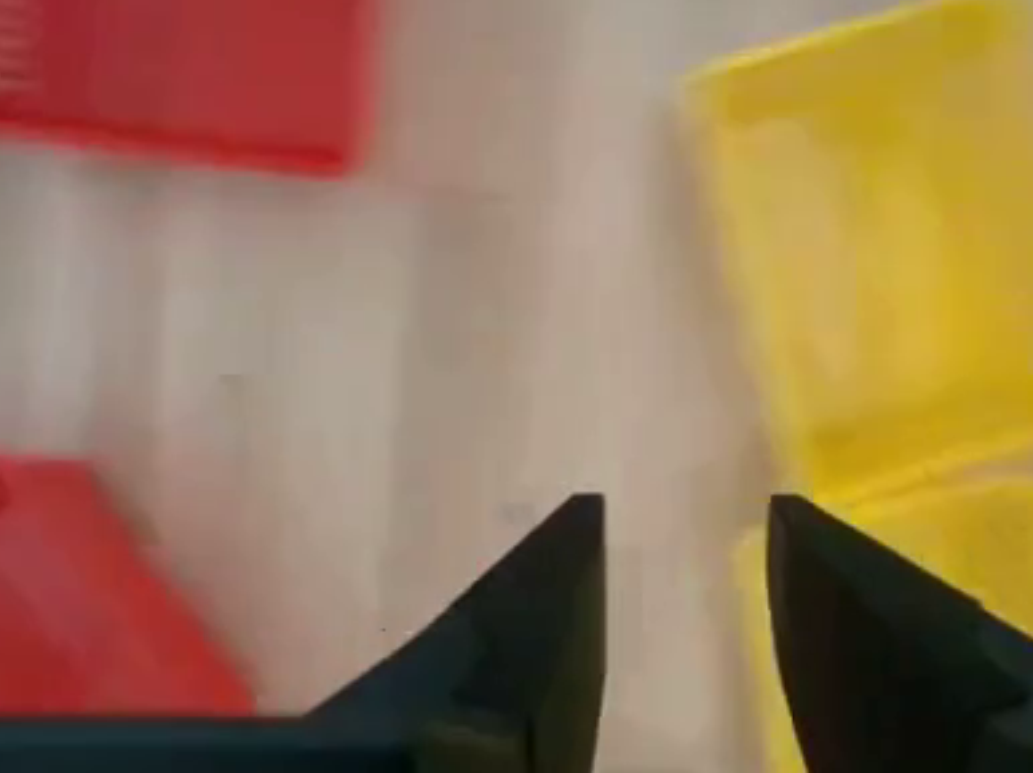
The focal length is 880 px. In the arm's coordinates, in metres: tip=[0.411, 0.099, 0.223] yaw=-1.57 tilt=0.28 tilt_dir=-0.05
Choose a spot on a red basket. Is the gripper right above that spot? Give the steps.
Red basket: pixel (151, 28)
Where the gripper would land: (617, 389)
Gap right in the picture ≈ -0.171 m
Gap up in the picture ≈ 0.131 m
Picture right, in the arm's axes = (cos(yaw), sin(yaw)) = (cos(-1.57), sin(-1.57)) = (0.001, -1.000)
Picture up, in the arm's axes = (-sin(yaw), cos(yaw)) = (1.000, 0.001)
Move = gap right · picture right + gap up · picture up = -0.171 · (0.001, -1.000) + 0.131 · (1.000, 0.001) = (0.131, 0.171) m
Goal = tip + move = (0.411, 0.099) + (0.131, 0.171) = (0.542, 0.270) m
Distance to move = √(0.131² + 0.171²) = 0.215 m
Lined up (within 0.02 m)? 0.215 ≥ 0.02, so no
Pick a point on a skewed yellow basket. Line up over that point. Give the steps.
Skewed yellow basket: pixel (881, 129)
Where the gripper would land: (617, 389)
Gap right in the picture ≈ 0.098 m
Gap up in the picture ≈ 0.099 m
Picture right, in the arm's axes = (cos(yaw), sin(yaw)) = (cos(-1.57), sin(-1.57)) = (0.001, -1.000)
Picture up, in the arm's axes = (-sin(yaw), cos(yaw)) = (1.000, 0.001)
Move = gap right · picture right + gap up · picture up = 0.098 · (0.001, -1.000) + 0.099 · (1.000, 0.001) = (0.099, -0.098) m
Goal = tip + move = (0.411, 0.099) + (0.099, -0.098) = (0.510, 0.001) m
Distance to move = √(0.099² + (-0.098)²) = 0.139 m
Lined up already (within 0.02 m)? 0.139 ≥ 0.02, so no
